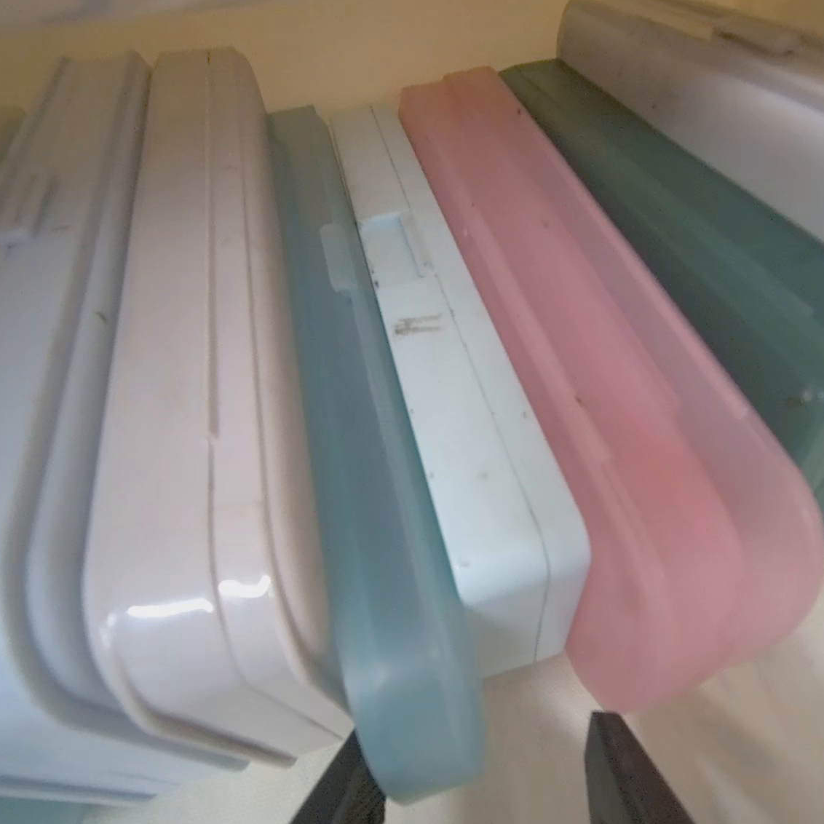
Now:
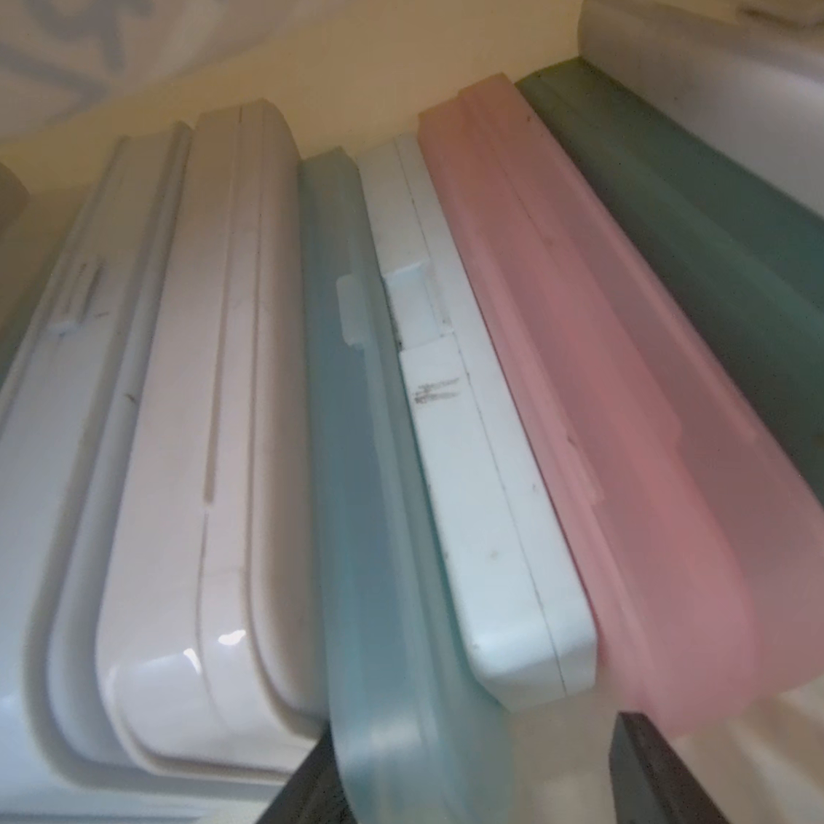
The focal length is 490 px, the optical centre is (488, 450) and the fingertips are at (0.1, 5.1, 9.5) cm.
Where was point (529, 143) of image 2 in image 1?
[518, 130]
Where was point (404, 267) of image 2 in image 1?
[381, 215]
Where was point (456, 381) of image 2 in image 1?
[438, 316]
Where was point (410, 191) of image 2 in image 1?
[389, 151]
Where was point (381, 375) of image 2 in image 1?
[370, 311]
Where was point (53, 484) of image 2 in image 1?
[20, 393]
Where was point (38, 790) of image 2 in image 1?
[9, 731]
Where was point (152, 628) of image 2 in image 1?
[158, 558]
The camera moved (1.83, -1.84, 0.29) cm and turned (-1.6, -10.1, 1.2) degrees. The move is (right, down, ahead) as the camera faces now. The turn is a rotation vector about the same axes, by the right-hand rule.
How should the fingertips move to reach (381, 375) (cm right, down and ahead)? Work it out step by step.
In image 1: (370, 311)
Lens distortion: small
With the camera's turn undone = (370, 311) rotated by (1.6, 10.1, -1.2) degrees = (455, 302)
Shift in x = 455 - 381 = 74 px
Pixels from centre = 455 - 488 = -33 px
Depth = (focal length * move right - pixels from centre * move ahead) / shift = (490 * 1.83 - (-33) * 0.29) / 74 = (896.7 - (-9.57)) / 74 = 906.27 / 74 = 12.2 cm
Right of the camera = (x - centre x) * depth / focal length = (381 - 488) * 12.2 / 490 = -2.7 cm
Down from the camera = (y - centre y) * depth / focal length = (375 - 450) * 12.2 / 490 = -1.9 cm
From the fingertips = (right, down, depth) - fingertips = (-2.7, -1.9, 12.2) - (0.1, 5.1, 9.5) = (-2.8, -7.0, 2.7) cm
Between the fingers? no
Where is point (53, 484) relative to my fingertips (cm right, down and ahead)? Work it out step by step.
In image 1: (20, 393)
Lens distortion: small
With the camera's turn undone = (20, 393) rotated by (1.6, 10.1, -1.2) degrees = (161, 395)
Shift in x = 161 - 53 = 108 px
Pixels from centre = 161 - 488 = -327 px
Depth = (focal length * move right - pixels from centre * move ahead) / shift = (490 * 1.83 - (-327) * 0.29) / 108 = (896.7 - (-94.83)) / 108 = 991.53 / 108 = 9.2 cm
Right of the camera = (x - centre x) * depth / focal length = (53 - 488) * 9.2 / 490 = -8.2 cm
Down from the camera = (y - centre y) * depth / focal length = (484 - 450) * 9.2 / 490 = 0.6 cm
From the fingertips = (right, down, depth) - fingertips = (-8.2, 0.6, 9.2) - (0.1, 5.1, 9.5) = (-8.3, -4.5, -0.3) cm
Between the fingers? no
